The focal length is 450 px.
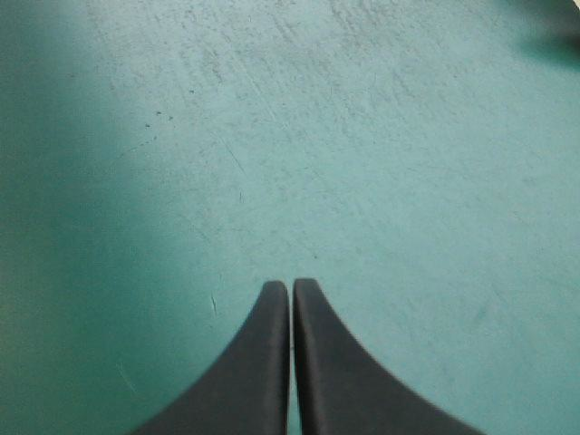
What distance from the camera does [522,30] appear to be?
14.61 inches

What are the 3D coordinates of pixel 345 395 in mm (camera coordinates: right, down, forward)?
(9, 30, 67)

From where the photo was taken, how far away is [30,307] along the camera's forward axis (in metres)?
0.245

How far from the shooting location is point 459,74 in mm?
343

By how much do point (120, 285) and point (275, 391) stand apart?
0.205 metres

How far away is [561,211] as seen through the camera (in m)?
0.280

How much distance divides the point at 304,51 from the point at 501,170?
172mm

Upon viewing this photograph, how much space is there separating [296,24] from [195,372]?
0.278m

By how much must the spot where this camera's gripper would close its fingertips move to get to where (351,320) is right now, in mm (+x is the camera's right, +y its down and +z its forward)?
(33, 36, 122)

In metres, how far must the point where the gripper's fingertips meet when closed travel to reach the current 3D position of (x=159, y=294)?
0.149

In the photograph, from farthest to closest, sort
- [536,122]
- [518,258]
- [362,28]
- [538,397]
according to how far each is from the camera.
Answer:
[362,28] → [536,122] → [518,258] → [538,397]

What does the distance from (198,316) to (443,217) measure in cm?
15.7

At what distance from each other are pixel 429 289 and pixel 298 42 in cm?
21.9

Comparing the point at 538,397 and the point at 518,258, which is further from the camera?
the point at 518,258

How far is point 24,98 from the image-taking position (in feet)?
1.071

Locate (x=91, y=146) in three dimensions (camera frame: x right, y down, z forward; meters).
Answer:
(-0.132, -0.033, 0.304)

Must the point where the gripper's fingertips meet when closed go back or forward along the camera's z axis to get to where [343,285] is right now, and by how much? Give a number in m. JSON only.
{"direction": "forward", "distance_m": 0.132}

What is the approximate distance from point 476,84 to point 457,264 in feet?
0.496

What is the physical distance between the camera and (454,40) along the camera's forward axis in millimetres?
363

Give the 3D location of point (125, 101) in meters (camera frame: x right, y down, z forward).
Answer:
(-0.117, -0.068, 0.326)

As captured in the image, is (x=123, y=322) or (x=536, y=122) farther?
(x=536, y=122)

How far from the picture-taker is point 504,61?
0.351 meters

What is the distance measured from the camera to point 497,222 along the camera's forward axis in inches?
10.84

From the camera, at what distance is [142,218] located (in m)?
0.274

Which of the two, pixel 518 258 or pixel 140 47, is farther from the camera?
pixel 140 47

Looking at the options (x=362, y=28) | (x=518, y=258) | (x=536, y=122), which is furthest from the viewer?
(x=362, y=28)

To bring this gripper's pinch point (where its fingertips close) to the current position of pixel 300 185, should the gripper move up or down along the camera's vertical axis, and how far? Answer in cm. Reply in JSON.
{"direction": "up", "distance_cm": 3.8}
